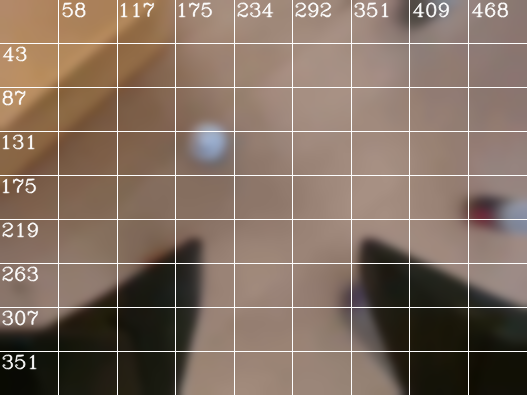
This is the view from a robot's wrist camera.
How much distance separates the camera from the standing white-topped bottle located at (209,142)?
0.157 m

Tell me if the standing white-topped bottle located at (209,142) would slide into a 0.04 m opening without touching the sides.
Yes

